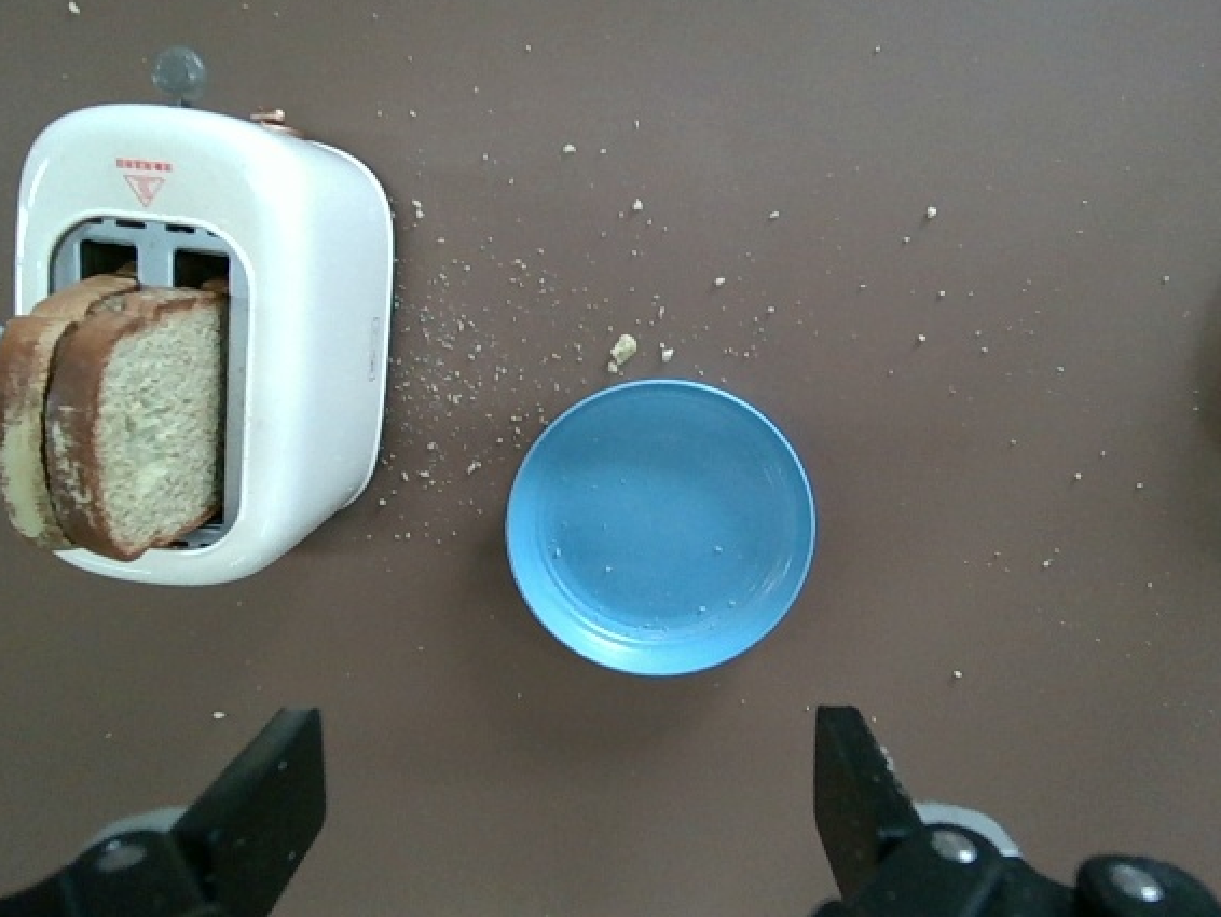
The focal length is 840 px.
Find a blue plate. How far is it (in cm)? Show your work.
Position in the image: (663, 501)
Opposite edges: (508, 527), (814, 527)
Size in pixels = 814 - 508 = 306 px
True size ~ 19.7 cm
Distance = focal length * true size / size in pixels = 840 * 19.7 / 306 = 54.1 cm
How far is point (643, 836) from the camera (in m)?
0.604
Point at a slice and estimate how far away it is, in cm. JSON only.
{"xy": [134, 400], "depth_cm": 33.0}
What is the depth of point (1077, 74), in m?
0.514
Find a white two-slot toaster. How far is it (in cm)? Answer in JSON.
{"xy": [193, 195], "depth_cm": 36.3}
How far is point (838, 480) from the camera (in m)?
0.557
